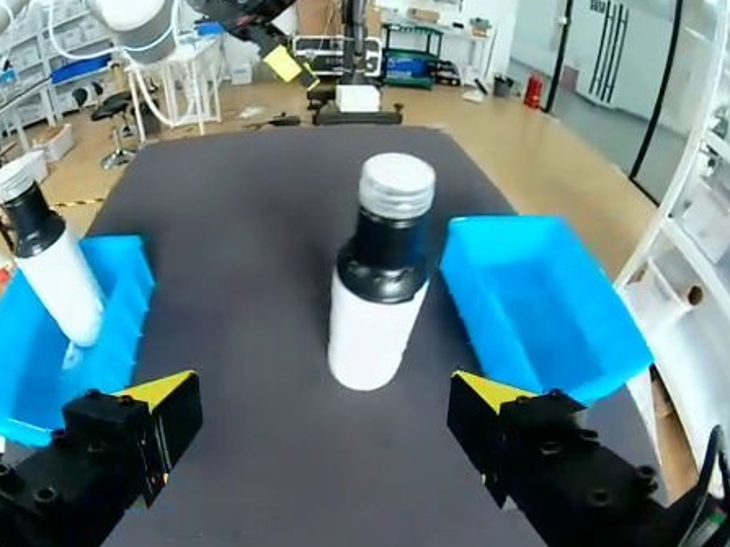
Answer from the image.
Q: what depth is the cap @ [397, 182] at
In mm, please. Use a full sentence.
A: The cap @ [397, 182] appears at a camera distance of 174 mm.
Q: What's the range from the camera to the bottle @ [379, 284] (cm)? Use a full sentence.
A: The z-distance from the camera to the bottle @ [379, 284] is 20.6 cm.
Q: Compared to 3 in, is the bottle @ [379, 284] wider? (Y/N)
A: N.
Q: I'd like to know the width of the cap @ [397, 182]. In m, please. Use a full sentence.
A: The real-world width of the cap @ [397, 182] is close to 0.039 m.
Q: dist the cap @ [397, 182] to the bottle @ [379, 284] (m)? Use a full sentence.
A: The segment joining the cap @ [397, 182] and the bottle @ [379, 284] has a length of 0.064 m.
